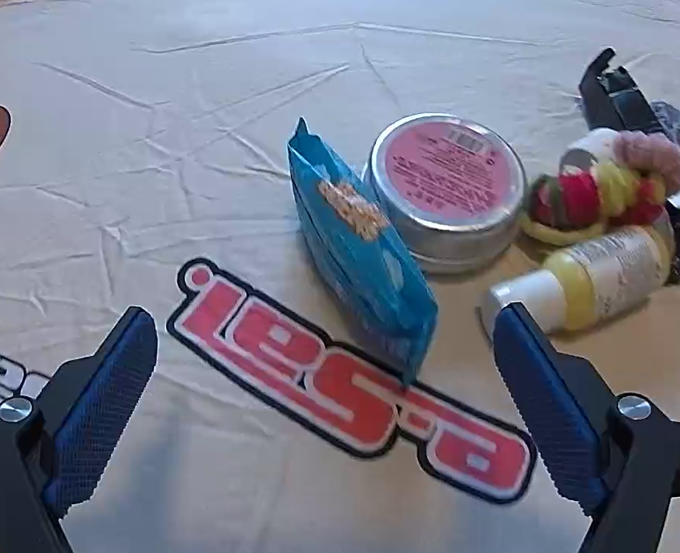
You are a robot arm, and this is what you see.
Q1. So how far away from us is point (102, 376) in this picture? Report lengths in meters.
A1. 0.088 m, roughly.

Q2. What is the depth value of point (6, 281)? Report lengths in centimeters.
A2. The camera is 17.6 cm from point (6, 281).

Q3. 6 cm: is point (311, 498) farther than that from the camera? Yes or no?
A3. Yes

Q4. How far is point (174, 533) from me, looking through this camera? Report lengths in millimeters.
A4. 130 mm.

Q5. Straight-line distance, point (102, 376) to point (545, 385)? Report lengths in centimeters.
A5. Straight line: 8.9 cm.

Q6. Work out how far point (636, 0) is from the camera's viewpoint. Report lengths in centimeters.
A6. Looks like 34.3 cm.

